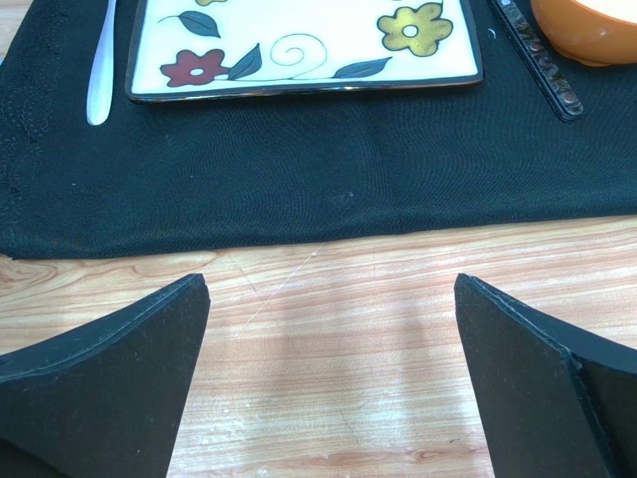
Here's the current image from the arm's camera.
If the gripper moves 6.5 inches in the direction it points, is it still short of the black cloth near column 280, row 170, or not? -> no
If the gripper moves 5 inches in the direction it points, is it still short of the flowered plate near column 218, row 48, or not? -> yes
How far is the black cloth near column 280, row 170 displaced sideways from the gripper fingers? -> My estimate is 28 millimeters to the left.
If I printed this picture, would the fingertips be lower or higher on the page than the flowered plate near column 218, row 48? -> In the picture, the fingertips appear lower than the flowered plate near column 218, row 48.
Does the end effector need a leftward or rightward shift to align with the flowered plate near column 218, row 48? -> Left, I think.
